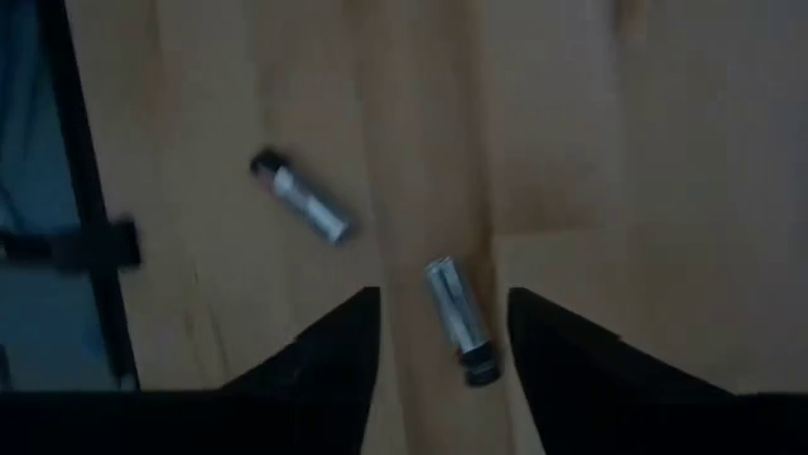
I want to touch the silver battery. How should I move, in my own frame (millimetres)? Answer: right: 7 millimeters, down: 25 millimeters, forward: 27 millimeters
